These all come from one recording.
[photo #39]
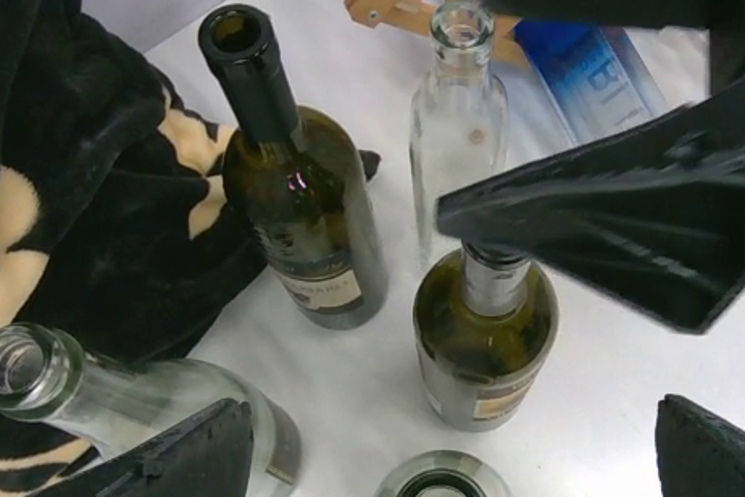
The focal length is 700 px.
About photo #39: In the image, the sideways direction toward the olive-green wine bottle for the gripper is right.
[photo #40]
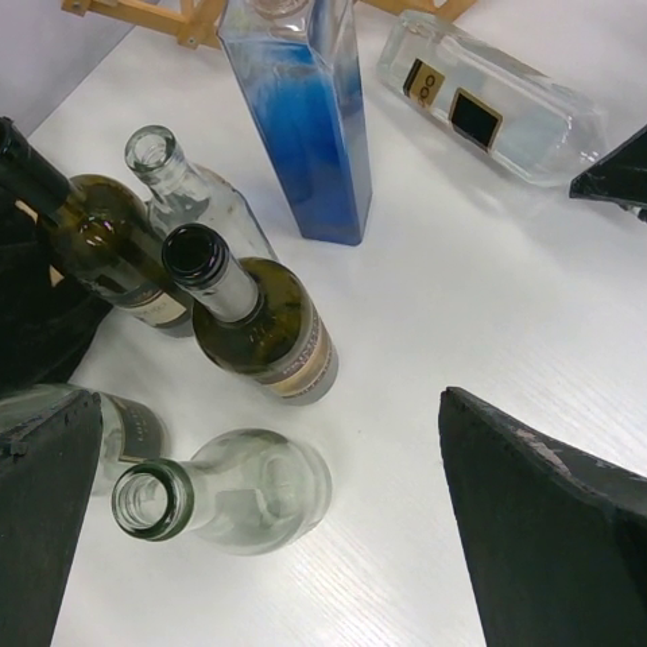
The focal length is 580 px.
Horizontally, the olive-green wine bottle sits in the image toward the left.
